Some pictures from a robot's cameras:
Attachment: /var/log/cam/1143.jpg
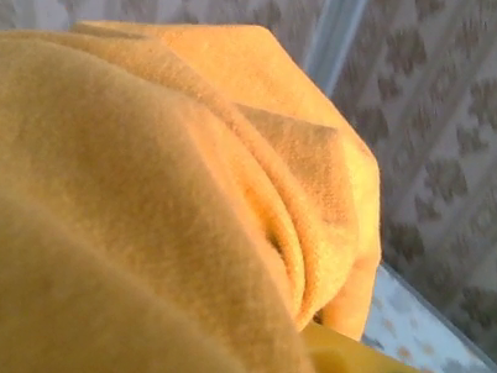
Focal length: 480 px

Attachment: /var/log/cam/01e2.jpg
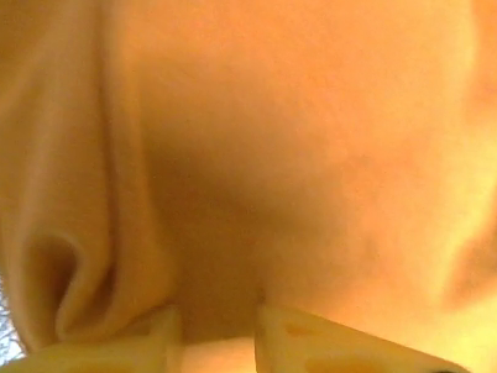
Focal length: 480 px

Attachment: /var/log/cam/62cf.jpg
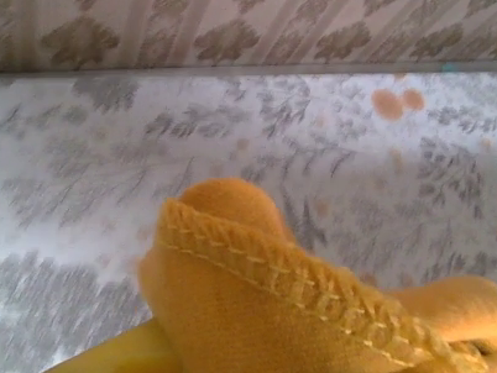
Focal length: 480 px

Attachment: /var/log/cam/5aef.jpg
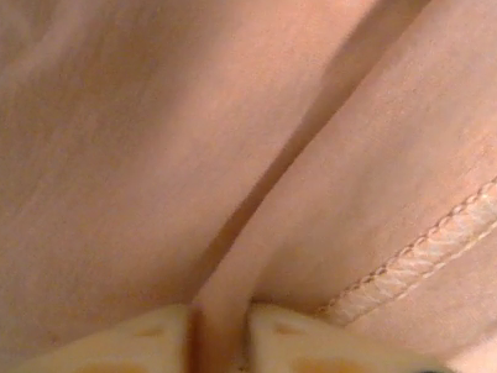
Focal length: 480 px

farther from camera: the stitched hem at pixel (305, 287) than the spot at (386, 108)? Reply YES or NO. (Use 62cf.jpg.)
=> NO.
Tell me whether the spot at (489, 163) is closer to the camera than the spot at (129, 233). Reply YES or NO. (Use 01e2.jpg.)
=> NO.
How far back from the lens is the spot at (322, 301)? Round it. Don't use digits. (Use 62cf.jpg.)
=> Seven centimetres.
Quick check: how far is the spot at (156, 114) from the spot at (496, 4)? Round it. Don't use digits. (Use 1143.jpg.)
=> Sixty-four centimetres.
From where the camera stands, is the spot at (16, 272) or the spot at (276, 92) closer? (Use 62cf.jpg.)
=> The spot at (16, 272).
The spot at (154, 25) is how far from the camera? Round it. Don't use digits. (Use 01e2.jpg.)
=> Ten centimetres.
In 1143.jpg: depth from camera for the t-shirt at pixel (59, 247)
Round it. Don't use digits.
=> Six centimetres.
